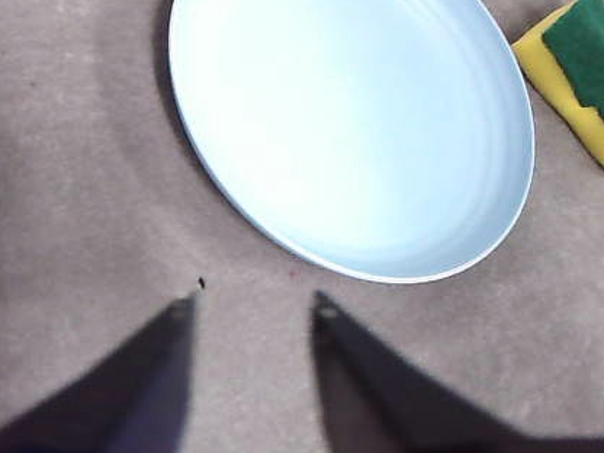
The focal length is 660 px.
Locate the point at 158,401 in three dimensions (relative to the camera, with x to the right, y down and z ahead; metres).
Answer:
(-0.021, 0.026, 0.100)

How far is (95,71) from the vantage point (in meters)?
0.286

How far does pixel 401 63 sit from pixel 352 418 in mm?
292

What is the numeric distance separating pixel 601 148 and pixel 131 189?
0.925 ft

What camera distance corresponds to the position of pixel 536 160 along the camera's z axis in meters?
0.396

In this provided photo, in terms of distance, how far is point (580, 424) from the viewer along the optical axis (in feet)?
1.157

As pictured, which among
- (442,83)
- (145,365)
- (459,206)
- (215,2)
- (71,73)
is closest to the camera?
(145,365)

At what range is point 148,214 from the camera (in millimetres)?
279

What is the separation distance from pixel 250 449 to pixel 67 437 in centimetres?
20.5

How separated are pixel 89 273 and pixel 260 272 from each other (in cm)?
7.5

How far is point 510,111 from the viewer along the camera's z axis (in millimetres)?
365

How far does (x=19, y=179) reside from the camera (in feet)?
0.849

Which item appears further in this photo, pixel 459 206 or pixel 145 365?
pixel 459 206

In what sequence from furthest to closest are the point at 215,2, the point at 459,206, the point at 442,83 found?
the point at 442,83 → the point at 459,206 → the point at 215,2

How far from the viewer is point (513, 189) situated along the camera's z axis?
353mm

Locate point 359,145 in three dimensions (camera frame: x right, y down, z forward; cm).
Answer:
(2.9, -4.1, 33.6)

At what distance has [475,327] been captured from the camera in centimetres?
34.1

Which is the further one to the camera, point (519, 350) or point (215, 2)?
point (519, 350)

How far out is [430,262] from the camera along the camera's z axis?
0.325 meters

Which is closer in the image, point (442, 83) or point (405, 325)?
point (405, 325)

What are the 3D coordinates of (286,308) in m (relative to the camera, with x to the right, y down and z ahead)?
(-0.007, 0.036, 0.296)

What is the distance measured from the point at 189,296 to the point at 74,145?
8.1 cm

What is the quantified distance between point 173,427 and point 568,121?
0.369 m
